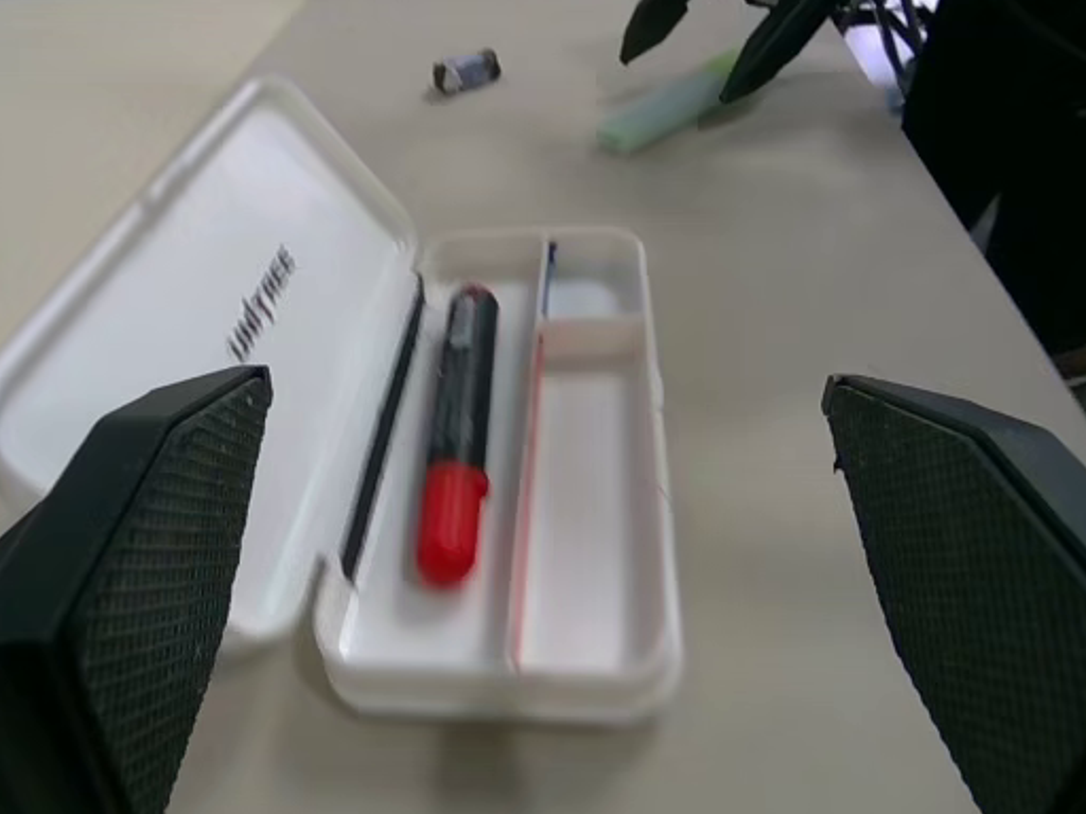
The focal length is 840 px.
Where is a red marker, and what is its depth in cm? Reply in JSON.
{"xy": [454, 490], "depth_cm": 21.8}
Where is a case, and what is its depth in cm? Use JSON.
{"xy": [266, 249], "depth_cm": 23.3}
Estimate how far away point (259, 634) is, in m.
0.18
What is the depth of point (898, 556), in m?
0.09
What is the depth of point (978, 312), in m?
0.27
